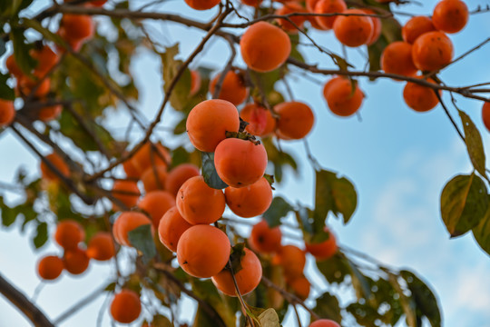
Pixel 487,113: how much farther than the ripe persimmon located at 240,162 in cm? Reply in plain English.
=> My estimate is 27.6 centimetres.
Pixel 350,204: how much farther than pixel 477,152 in cm? Reply in plain English.
=> My estimate is 24.3 centimetres.
Which of the two, the persimmon located at 203,251 or pixel 391,64, is further from the camera? Reply in plain English.
=> Pixel 391,64.
Estimate the true distance between the persimmon located at 203,251 and the ripe persimmon located at 240,162. [cm] Reply in plain English.
=> Around 11.8 centimetres, point to point.
